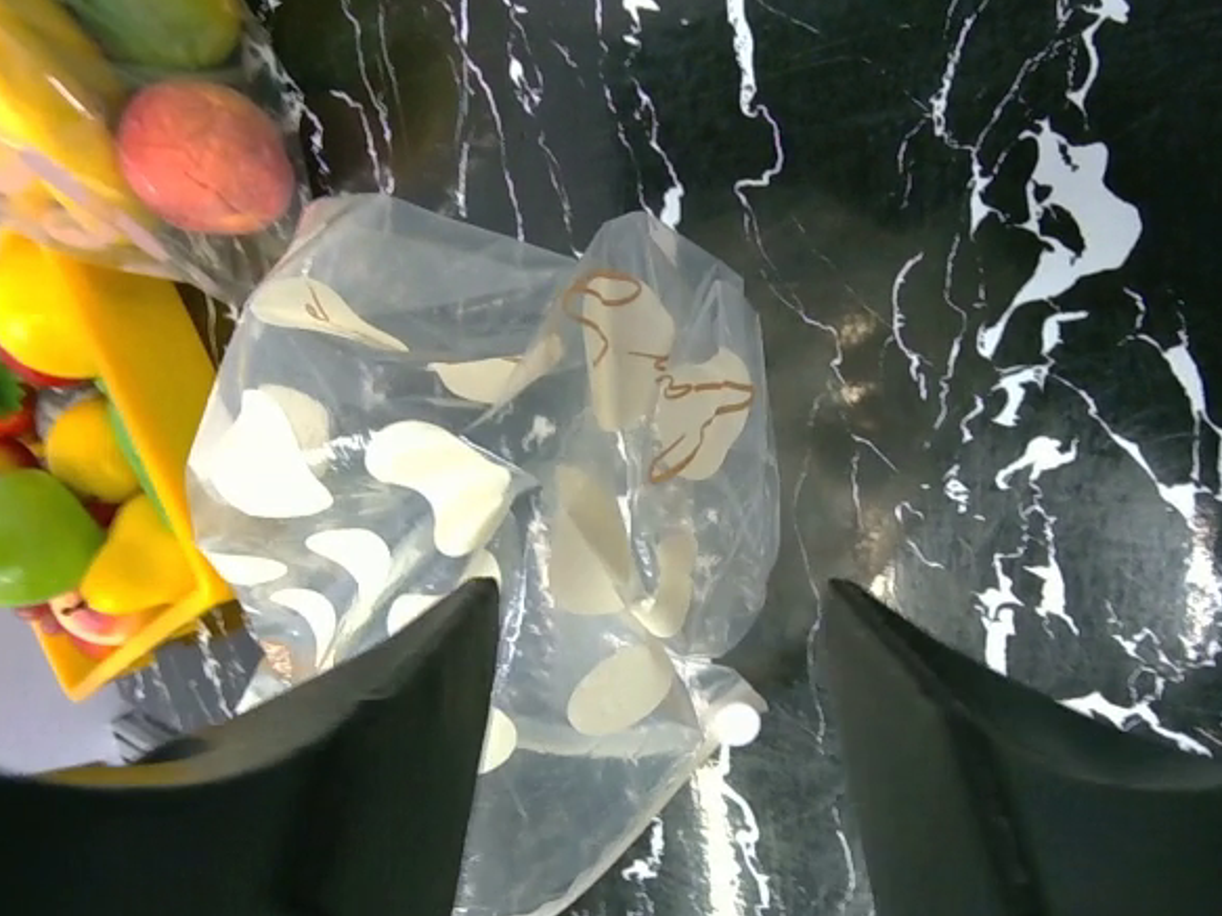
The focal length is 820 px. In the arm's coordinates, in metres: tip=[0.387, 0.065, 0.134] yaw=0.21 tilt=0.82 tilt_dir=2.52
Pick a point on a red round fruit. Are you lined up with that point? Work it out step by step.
Red round fruit: pixel (206, 162)
Spot straight below the gripper: (907, 455)
Offset right in the picture ≈ -0.292 m
Offset up in the picture ≈ 0.097 m
Picture right, in the arm's axes = (cos(yaw), sin(yaw)) = (cos(0.21), sin(0.21)) = (0.978, 0.208)
Picture up, in the arm's axes = (-sin(yaw), cos(yaw)) = (-0.208, 0.978)
Move = offset right × picture right + offset up × picture up = -0.292 × (0.978, 0.208) + 0.097 × (-0.208, 0.978) = (-0.306, 0.034) m
Goal = tip + move = (0.387, 0.065) + (-0.306, 0.034) = (0.081, 0.099) m
Length of the move = √((-0.306)² + 0.034²) = 0.308 m
Lined up (within 0.02 m)? 0.308 ≥ 0.02, so no
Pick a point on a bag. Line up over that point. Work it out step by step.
Bag: pixel (141, 116)
Spot straight below the gripper: (907, 455)
Offset right in the picture ≈ -0.309 m
Offset up in the picture ≈ 0.116 m
Picture right, in the arm's axes = (cos(yaw), sin(yaw)) = (cos(0.21), sin(0.21)) = (0.978, 0.208)
Picture up, in the arm's axes = (-sin(yaw), cos(yaw)) = (-0.208, 0.978)
Move = offset right × picture right + offset up × picture up = -0.309 × (0.978, 0.208) + 0.116 × (-0.208, 0.978) = (-0.326, 0.049) m
Goal = tip + move = (0.387, 0.065) + (-0.326, 0.049) = (0.061, 0.114) m
Length of the move = √((-0.326)² + 0.049²) = 0.330 m
Lined up to begin with (within 0.02 m)? 0.330 ≥ 0.02, so no
